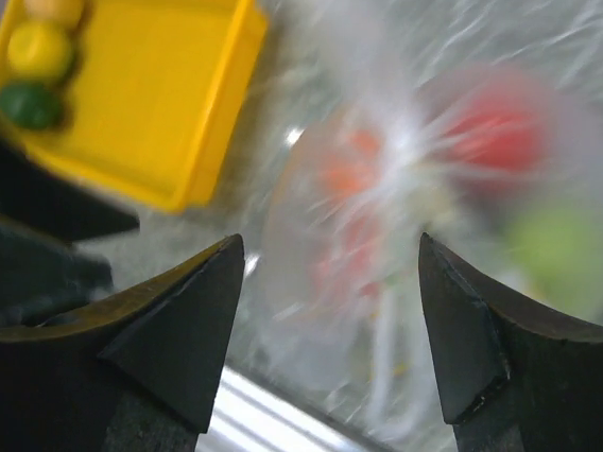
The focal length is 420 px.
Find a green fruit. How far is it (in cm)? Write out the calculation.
Location: (28, 104)
Edges: (29, 83), (29, 128)
Size in pixels = 128 - 83 = 45 px
Real size ≈ 5.7 cm
Depth = focal length * real size / size in pixels = 420 * 5.7 / 45 = 53.2 cm
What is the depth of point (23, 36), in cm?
51.8
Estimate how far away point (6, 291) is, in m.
0.17
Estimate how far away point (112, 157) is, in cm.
51.6
